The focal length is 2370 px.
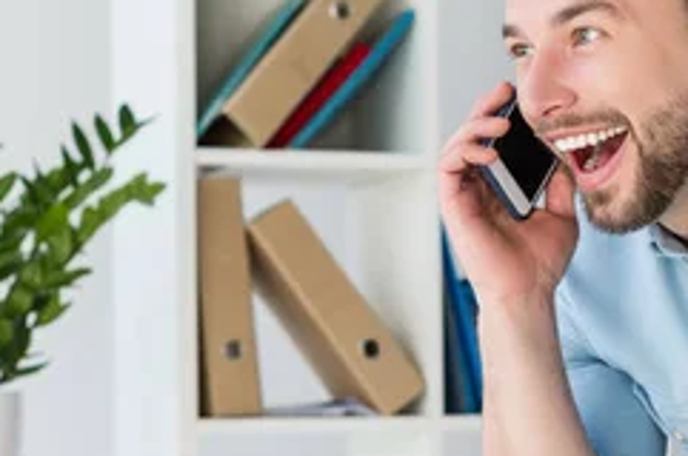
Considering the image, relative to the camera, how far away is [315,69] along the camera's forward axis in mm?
3182

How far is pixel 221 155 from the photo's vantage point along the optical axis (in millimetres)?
3110

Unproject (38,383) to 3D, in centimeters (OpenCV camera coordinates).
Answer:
(-50, 26, 391)

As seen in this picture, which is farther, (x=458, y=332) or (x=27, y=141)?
(x=27, y=141)

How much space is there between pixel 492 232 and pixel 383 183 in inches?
52.9

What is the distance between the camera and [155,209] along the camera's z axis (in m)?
3.18

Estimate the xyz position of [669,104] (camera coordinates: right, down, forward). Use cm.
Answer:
(27, -10, 198)

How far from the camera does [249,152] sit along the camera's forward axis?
313 cm

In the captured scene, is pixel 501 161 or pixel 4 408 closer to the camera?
pixel 501 161

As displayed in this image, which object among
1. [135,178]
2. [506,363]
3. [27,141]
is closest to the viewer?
[506,363]

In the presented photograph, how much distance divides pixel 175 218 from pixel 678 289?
1148 mm

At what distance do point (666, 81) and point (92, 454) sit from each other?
211 cm

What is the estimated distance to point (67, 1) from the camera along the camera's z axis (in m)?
3.96

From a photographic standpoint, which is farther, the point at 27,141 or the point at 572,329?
the point at 27,141

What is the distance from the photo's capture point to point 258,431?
3.07 m

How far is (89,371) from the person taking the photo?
394cm

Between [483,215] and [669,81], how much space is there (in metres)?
0.19

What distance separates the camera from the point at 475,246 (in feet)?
6.57

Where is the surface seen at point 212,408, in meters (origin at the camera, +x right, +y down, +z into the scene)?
(-0.17, 0.24, 3.10)

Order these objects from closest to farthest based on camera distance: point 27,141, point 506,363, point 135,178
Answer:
point 506,363
point 135,178
point 27,141

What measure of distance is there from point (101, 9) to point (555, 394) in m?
2.15

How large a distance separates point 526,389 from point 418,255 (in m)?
1.27

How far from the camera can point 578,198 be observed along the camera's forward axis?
207 centimetres
